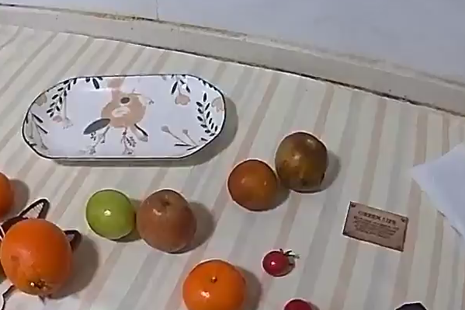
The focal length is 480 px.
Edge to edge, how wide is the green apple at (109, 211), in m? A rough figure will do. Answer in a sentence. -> The estimated width of the green apple at (109, 211) is 0.06 m.
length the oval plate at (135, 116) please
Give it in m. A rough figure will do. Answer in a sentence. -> In real life, the oval plate at (135, 116) is about 0.28 m long.
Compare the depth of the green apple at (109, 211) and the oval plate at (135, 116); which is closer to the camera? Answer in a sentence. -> The green apple at (109, 211) and the oval plate at (135, 116) differ in depth, and the closer of them is the green apple.
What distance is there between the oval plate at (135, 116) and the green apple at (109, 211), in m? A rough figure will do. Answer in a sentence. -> A string stretched from the oval plate at (135, 116) to the green apple at (109, 211) would measure 0.18 m.
